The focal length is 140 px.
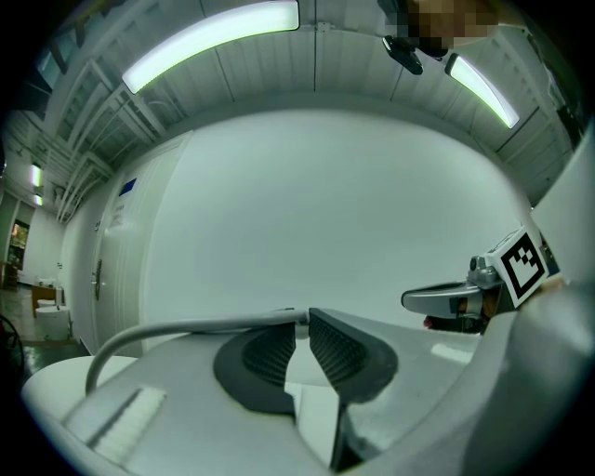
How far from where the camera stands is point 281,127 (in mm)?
652

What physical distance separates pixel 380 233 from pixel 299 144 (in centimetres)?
54.2

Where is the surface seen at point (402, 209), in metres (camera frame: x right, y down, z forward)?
(0.423, -0.114, 0.495)

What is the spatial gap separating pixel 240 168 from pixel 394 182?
698 mm

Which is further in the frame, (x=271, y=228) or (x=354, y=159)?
(x=354, y=159)

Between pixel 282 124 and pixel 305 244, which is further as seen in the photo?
pixel 282 124

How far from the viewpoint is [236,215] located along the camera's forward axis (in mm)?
515

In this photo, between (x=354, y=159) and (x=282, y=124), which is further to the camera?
(x=282, y=124)

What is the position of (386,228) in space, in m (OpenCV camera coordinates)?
(0.328, -0.035, 0.477)

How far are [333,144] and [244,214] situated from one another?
1.736ft

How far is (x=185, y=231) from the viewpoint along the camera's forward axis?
507 mm

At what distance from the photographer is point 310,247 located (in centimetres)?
47.0

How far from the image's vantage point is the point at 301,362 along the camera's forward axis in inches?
14.43

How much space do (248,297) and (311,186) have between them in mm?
468

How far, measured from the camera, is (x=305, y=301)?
0.423 m

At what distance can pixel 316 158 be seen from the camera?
1.889ft

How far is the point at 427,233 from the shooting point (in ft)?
1.517

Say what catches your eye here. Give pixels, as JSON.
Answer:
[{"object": "grey cord", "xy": [204, 325]}]
